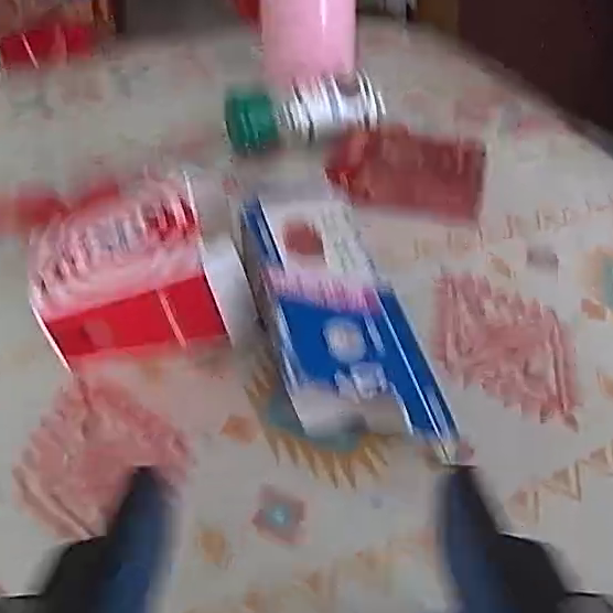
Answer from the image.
gripper aperture needed for the red-and-white box? Tell me briefly. Answer: My estimate is 3.4 inches.
